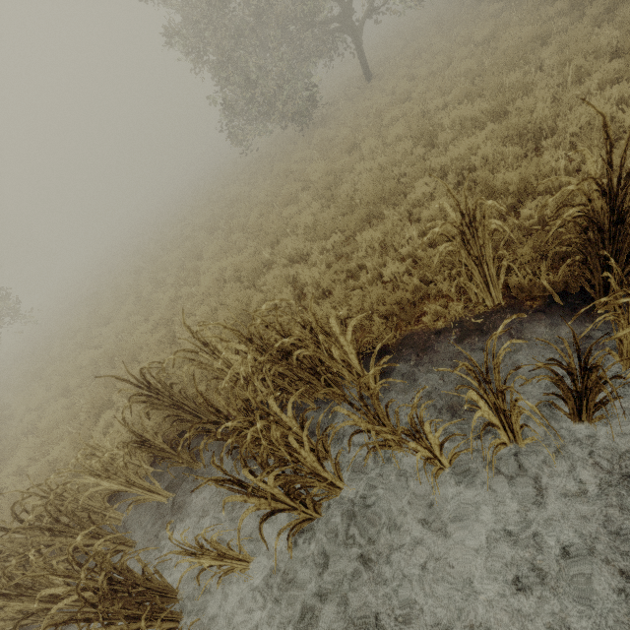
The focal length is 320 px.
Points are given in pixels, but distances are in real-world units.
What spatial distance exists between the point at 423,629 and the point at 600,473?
1974 millimetres

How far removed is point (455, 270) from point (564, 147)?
372 centimetres

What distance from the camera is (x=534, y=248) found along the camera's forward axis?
4227mm

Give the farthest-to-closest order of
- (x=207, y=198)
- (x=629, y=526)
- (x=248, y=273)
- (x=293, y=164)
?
(x=207, y=198) → (x=293, y=164) → (x=248, y=273) → (x=629, y=526)

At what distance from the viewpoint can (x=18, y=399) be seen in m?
12.5

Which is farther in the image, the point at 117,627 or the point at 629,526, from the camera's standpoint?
the point at 117,627

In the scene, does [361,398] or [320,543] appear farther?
[320,543]

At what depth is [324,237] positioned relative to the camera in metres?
7.40

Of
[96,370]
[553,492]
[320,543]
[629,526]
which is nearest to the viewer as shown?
[629,526]

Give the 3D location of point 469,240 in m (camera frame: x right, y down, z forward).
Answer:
(1.70, -0.82, 3.47)

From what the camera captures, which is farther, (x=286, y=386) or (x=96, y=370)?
(x=96, y=370)

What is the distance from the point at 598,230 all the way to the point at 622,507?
224 cm

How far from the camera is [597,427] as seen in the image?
9.36 feet

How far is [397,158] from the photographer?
26.6 ft

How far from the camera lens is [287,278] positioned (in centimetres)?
685

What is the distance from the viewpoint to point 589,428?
2.86m

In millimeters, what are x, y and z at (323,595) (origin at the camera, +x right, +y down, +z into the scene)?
(84, 2820, 3172)

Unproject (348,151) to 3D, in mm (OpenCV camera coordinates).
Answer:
(1210, -5841, 11227)

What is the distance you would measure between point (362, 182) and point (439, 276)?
4.83 metres

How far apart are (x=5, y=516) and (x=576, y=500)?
33.9 ft

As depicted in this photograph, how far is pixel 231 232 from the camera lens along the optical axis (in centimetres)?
1223

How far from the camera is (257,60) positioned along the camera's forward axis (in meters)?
14.6
